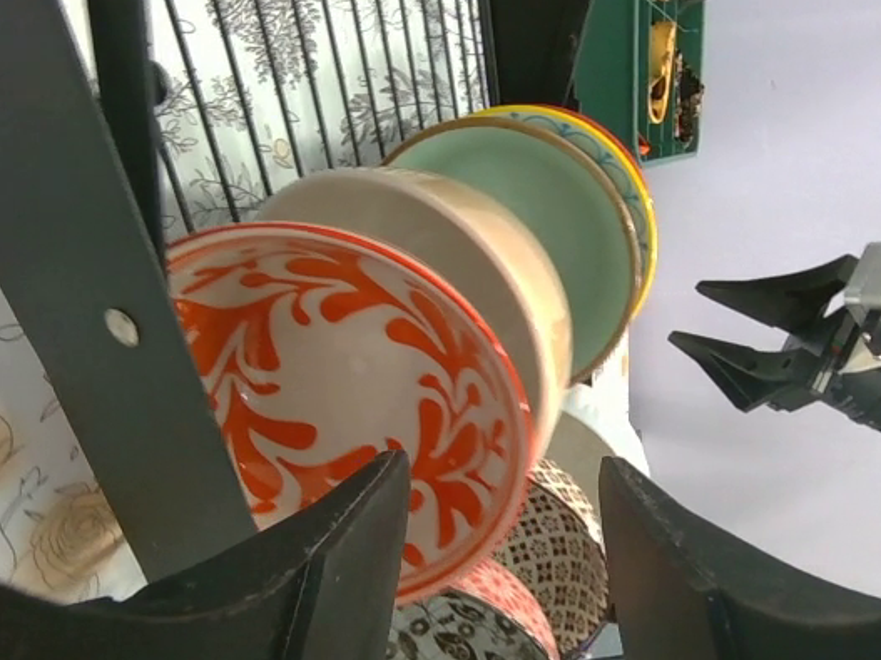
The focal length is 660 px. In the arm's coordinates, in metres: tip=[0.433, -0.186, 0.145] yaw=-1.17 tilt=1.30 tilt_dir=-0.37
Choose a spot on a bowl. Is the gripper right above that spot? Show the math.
Bowl: at (338, 353)
Going straight down, the gripper lands at: (224, 440)
Offset right in the image: about 0.012 m
Offset up in the image: about 0.024 m
Image right, in the arm's axes = (cos(yaw), sin(yaw)) = (cos(-1.17), sin(-1.17)) = (0.390, -0.921)
Image up, in the arm's axes = (-sin(yaw), cos(yaw)) = (0.921, 0.390)
Move = offset right * image right + offset up * image up = 0.012 * (0.390, -0.921) + 0.024 * (0.921, 0.390) = (0.027, -0.002) m
Goal = tip + move = (0.433, -0.186) + (0.027, -0.002) = (0.460, -0.188) m
Length of the move = sqrt(0.027^2 + (-0.002)^2) = 0.027 m
Lined up (within 0.02 m)? 0.027 >= 0.02, so no
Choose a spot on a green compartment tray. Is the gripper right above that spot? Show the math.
Green compartment tray: at (612, 57)
Going straight down, the gripper lands at: (224, 440)
Offset right in the image: about 0.288 m
Offset up in the image: about 0.194 m
Image right, in the arm's axes = (cos(yaw), sin(yaw)) = (cos(-1.17), sin(-1.17)) = (0.390, -0.921)
Image up, in the arm's axes = (-sin(yaw), cos(yaw)) = (0.921, 0.390)
Move = offset right * image right + offset up * image up = 0.288 * (0.390, -0.921) + 0.194 * (0.921, 0.390) = (0.291, -0.190) m
Goal = tip + move = (0.433, -0.186) + (0.291, -0.190) = (0.724, -0.376) m
Length of the move = sqrt(0.291^2 + (-0.190)^2) = 0.348 m
Lined up (within 0.02 m)? 0.348 >= 0.02, so no
